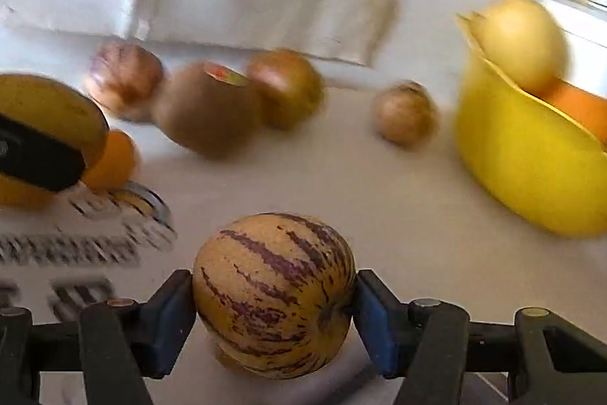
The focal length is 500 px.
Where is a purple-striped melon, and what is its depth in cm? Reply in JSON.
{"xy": [272, 294], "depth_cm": 12.2}
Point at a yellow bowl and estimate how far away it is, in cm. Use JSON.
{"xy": [535, 157], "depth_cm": 28.1}
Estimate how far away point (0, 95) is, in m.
0.165
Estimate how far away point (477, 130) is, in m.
0.326
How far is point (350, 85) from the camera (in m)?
0.411
